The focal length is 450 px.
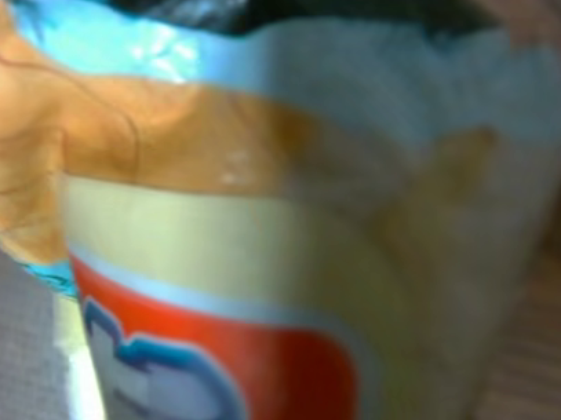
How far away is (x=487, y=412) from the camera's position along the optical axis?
0.401ft

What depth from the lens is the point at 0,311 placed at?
0.375 ft

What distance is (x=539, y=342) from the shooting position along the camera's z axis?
4.64 inches

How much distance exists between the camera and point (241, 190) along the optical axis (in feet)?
0.168

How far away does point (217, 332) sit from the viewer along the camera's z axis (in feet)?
0.171

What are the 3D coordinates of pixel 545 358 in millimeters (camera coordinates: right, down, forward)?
(67, 38, 119)

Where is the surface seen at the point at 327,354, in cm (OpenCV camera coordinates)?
(0.6, 1.8, 5.5)

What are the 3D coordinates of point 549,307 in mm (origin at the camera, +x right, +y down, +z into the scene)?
(66, 24, 116)

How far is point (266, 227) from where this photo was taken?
0.170 ft

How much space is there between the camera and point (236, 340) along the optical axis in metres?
0.052

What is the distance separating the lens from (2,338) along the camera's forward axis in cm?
11.6

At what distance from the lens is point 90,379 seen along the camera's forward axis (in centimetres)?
11.9
